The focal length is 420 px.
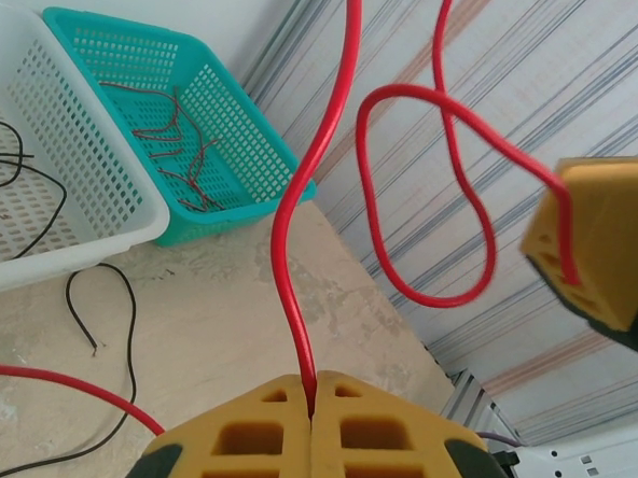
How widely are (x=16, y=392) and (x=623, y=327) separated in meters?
0.418

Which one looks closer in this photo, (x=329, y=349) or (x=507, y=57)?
(x=329, y=349)

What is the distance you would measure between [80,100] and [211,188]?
0.228 meters

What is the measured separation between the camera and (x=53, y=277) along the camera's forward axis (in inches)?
16.32

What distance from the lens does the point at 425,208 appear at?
77.1cm

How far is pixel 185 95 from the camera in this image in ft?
2.341

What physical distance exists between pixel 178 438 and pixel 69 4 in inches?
28.17

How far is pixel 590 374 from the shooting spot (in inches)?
26.79

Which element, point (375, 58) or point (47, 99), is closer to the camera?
point (47, 99)

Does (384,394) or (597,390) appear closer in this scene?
(384,394)

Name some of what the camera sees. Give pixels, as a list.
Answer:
- red cable (288,202)

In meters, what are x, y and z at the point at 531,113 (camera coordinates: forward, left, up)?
(0.649, -0.326, 0.193)

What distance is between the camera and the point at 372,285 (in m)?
0.763

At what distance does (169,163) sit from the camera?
61.8cm

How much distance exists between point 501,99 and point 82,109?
0.595 m

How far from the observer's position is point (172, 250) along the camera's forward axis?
0.531 m

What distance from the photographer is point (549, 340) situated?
0.703 m

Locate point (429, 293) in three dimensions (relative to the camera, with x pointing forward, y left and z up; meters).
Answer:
(0.798, -0.208, -0.102)
